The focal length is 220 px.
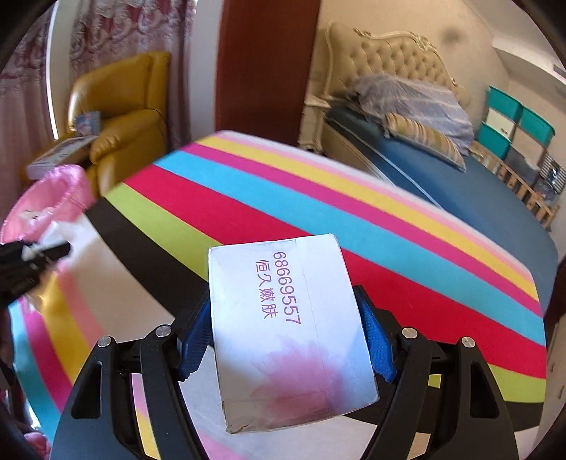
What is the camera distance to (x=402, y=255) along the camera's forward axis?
239 millimetres

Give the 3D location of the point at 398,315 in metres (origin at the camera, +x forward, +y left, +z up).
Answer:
(0.181, -0.111, -0.079)

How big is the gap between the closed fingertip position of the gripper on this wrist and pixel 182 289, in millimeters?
106

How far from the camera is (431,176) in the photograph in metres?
0.801

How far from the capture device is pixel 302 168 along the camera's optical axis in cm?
35.4

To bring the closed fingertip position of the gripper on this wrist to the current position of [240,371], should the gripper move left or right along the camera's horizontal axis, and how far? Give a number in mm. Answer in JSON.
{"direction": "left", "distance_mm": 18}

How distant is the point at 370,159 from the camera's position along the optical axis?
1.187m

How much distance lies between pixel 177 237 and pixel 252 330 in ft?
0.581

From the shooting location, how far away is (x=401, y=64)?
1.323m

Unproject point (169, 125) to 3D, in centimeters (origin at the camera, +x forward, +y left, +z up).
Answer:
(133.2, 86.1, 81.7)

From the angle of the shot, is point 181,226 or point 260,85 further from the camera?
point 260,85

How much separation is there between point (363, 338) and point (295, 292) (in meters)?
0.037

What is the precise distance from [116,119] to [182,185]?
1.269m

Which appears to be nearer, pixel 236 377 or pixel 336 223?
pixel 236 377

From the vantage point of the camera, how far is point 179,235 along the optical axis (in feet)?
0.732

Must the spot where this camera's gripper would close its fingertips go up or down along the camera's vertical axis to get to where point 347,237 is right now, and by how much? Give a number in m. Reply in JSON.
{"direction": "up", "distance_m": 0.032}

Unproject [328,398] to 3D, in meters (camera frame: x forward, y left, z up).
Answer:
(0.065, -0.017, -0.063)

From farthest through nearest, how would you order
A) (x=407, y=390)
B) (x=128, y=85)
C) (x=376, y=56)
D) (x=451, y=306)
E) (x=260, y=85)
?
(x=376, y=56) → (x=128, y=85) → (x=260, y=85) → (x=451, y=306) → (x=407, y=390)

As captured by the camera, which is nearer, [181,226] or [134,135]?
[181,226]

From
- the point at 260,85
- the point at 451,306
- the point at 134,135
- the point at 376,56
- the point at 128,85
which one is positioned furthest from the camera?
the point at 376,56

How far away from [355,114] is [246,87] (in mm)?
1173

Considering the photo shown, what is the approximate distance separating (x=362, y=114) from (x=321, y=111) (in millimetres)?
309

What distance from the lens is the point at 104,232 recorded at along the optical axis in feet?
0.691

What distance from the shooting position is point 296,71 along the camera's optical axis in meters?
0.501

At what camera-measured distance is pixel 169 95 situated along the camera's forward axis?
46.38 inches

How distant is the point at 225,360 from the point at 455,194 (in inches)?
39.34

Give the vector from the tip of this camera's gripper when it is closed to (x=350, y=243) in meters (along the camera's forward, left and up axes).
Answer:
(0.115, -0.074, 0.025)
